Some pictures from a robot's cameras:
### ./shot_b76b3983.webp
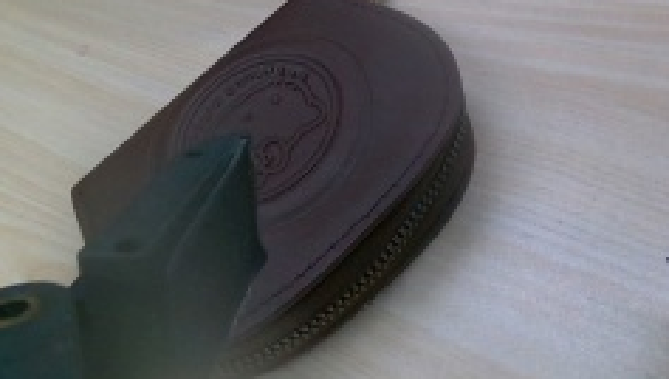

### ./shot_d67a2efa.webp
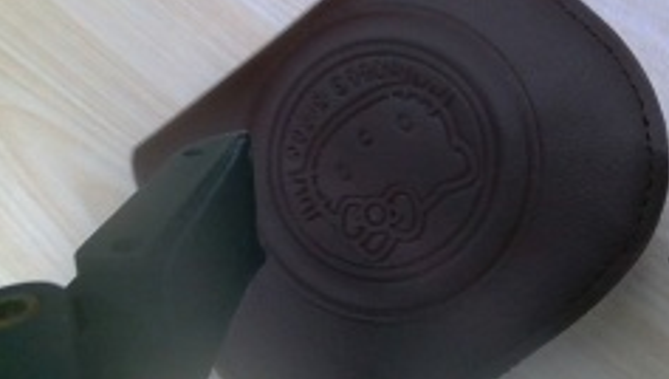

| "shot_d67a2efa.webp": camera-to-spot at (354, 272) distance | 12.8 centimetres |
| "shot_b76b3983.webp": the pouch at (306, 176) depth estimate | 15.5 centimetres |
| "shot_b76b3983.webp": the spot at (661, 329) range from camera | 13.0 centimetres |
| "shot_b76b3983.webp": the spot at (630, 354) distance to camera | 13.1 centimetres |
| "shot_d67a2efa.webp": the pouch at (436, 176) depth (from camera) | 12.2 centimetres |
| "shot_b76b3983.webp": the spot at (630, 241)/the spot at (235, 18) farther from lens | the spot at (235, 18) |
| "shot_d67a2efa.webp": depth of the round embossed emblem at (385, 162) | 12.5 centimetres |
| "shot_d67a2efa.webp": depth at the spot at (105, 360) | 7.4 centimetres |
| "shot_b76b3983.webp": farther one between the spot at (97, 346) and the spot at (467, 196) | the spot at (467, 196) |
